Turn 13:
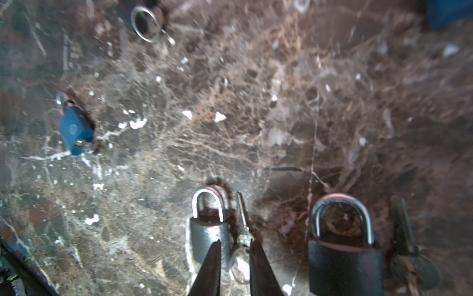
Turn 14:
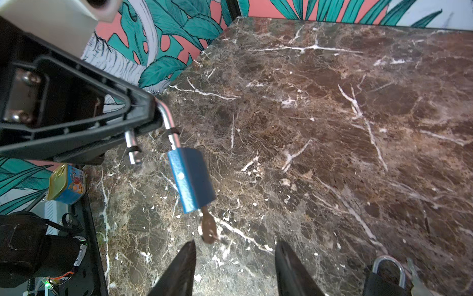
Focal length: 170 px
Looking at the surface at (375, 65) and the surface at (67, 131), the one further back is the surface at (375, 65).
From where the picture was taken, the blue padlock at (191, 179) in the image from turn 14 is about 3.6 in away.
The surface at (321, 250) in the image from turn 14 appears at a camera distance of 8.4 in.
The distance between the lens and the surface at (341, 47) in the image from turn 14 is 14.8 in.
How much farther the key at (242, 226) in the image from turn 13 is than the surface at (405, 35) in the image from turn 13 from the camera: 1.4 in.
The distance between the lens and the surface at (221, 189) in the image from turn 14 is 12.1 in.
